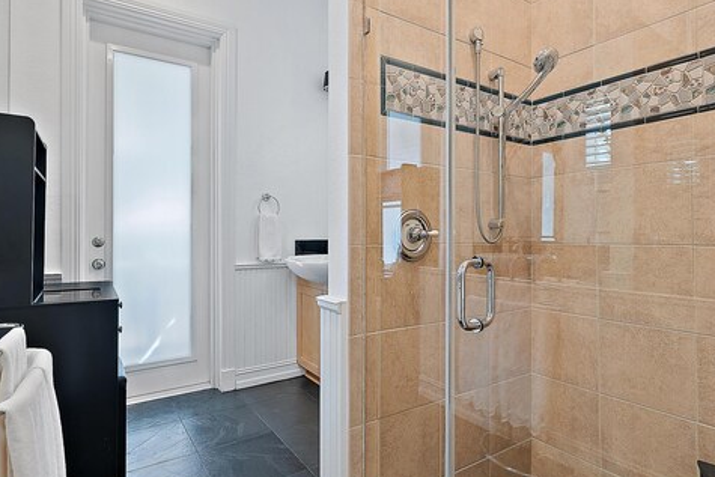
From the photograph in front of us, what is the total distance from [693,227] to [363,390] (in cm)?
114

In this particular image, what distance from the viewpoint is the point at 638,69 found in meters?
1.45

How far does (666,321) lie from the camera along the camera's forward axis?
1407 mm

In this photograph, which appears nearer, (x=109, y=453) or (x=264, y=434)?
(x=109, y=453)

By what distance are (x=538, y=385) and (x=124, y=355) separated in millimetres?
2331

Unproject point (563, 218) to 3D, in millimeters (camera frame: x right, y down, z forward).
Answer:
(741, -70, 1561)

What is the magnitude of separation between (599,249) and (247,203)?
211 centimetres

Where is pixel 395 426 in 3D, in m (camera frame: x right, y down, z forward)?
(0.12, 0.64, 1.41)

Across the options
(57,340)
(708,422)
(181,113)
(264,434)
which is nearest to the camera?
(708,422)

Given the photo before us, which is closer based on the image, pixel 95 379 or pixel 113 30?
pixel 95 379

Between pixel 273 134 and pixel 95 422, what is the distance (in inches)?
80.8

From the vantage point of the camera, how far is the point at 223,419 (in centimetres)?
235

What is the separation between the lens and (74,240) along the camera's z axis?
2.23 metres

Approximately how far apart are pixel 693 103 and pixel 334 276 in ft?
4.06

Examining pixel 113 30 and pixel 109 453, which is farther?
pixel 113 30

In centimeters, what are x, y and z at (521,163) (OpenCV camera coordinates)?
(59, -27, 157)

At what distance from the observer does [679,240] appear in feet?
4.47

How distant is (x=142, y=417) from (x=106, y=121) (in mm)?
1786

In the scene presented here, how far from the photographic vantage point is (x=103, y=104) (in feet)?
7.93

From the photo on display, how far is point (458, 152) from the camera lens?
1394mm

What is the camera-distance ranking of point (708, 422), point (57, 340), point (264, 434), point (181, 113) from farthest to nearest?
point (181, 113), point (264, 434), point (57, 340), point (708, 422)

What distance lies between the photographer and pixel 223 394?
2.68 metres

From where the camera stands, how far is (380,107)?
4.69ft
